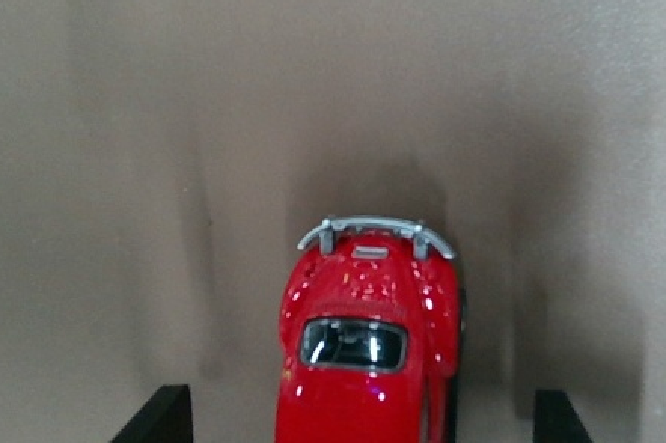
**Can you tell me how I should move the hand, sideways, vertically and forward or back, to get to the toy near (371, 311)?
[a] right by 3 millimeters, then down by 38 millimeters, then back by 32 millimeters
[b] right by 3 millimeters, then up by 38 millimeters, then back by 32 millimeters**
[b]

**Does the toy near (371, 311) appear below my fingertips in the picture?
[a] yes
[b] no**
[b]

